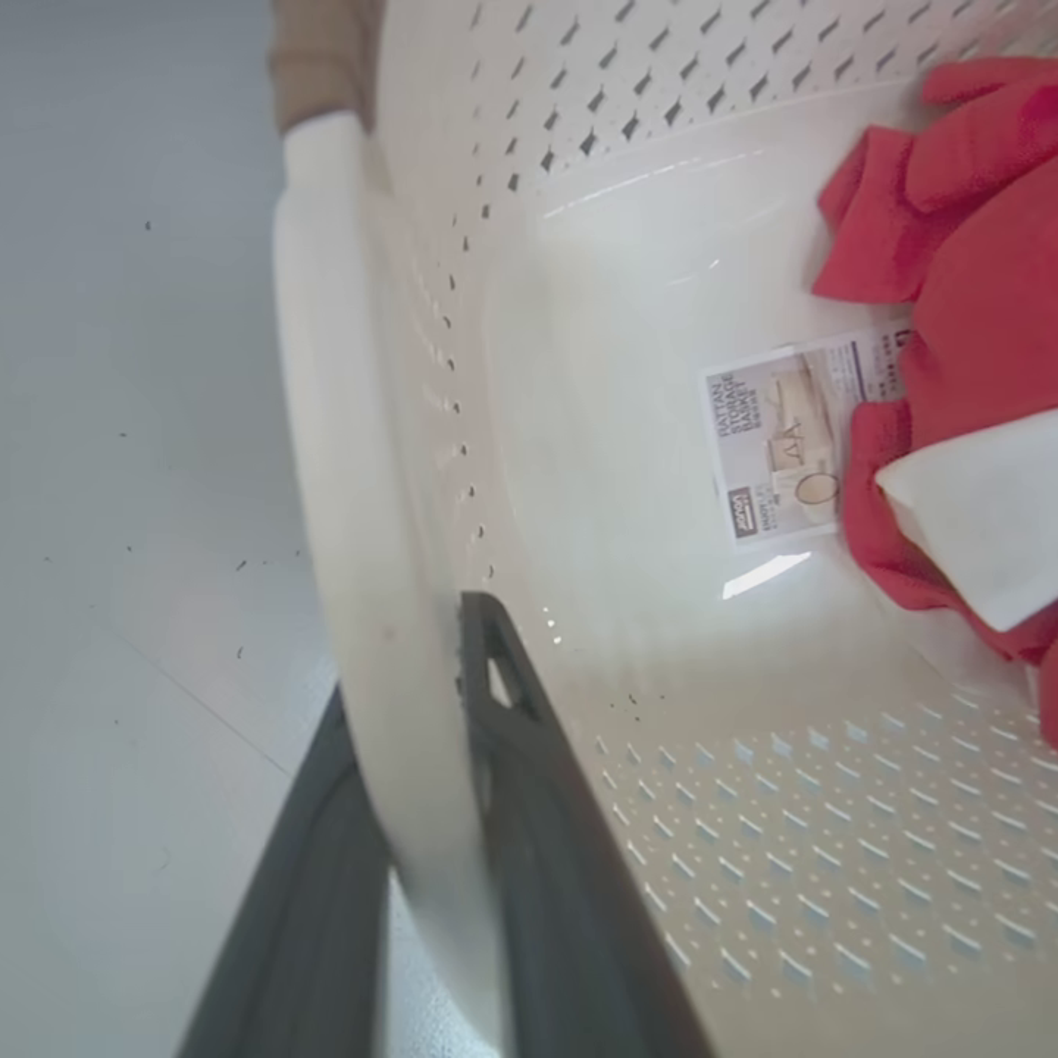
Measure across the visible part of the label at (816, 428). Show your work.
True size: about 5.5 cm
Endpoints: (799, 345), (836, 517)
Apparent size = sqrt((836 - 799)^2 + (517 - 345)^2) = 176 px
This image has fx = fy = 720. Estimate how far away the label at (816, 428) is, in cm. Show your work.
Depth = focal length * true size / apparent size = 720 * 5.5 / 176 = 22.5 cm
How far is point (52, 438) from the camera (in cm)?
24.9
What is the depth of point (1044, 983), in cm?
14.0
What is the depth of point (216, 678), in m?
0.260
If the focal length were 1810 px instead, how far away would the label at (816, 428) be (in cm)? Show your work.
Depth = focal length * true size / apparent size = 1810 * 5.5 / 176 = 56.6 cm
